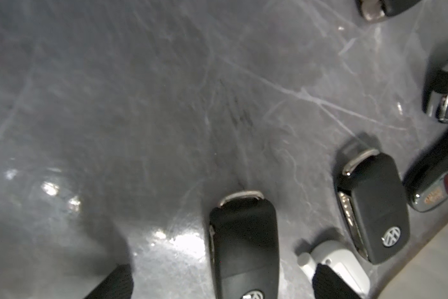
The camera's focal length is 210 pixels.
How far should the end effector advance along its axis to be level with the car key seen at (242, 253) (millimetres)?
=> 7 millimetres
